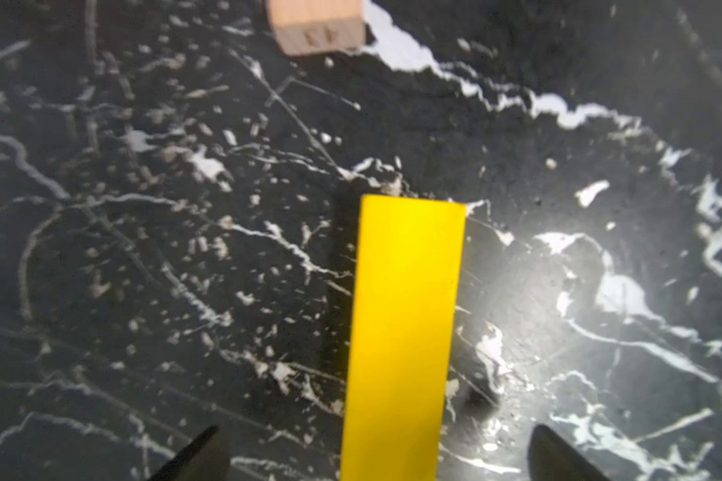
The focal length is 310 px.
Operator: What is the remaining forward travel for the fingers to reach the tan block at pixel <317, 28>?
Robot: 40 mm
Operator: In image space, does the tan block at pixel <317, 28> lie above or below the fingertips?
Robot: above
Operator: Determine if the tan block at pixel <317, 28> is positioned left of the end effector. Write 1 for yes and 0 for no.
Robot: 1
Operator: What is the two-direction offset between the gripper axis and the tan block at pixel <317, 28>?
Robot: left: 17 mm, then up: 104 mm
